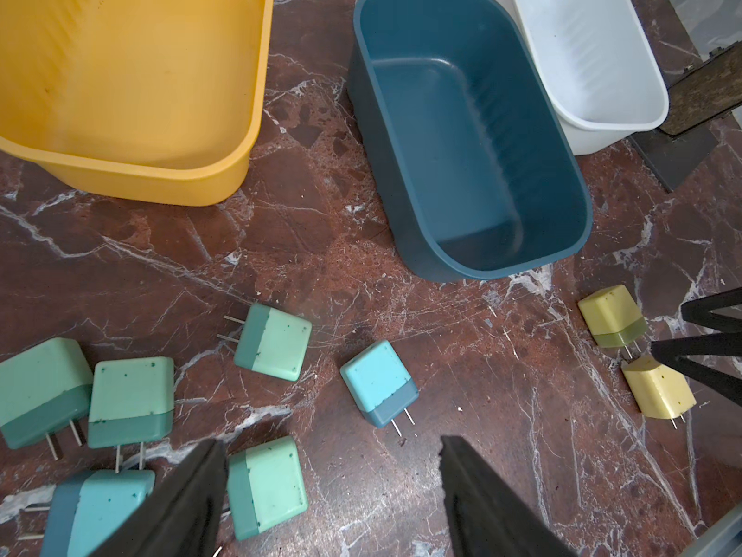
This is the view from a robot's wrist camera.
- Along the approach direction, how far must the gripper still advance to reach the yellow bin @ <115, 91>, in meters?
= 0.222
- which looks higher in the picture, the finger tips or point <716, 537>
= the finger tips
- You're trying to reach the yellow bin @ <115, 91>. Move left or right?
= left
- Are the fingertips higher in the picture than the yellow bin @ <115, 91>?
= no
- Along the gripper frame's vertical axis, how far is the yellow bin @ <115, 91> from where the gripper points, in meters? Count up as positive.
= 0.099
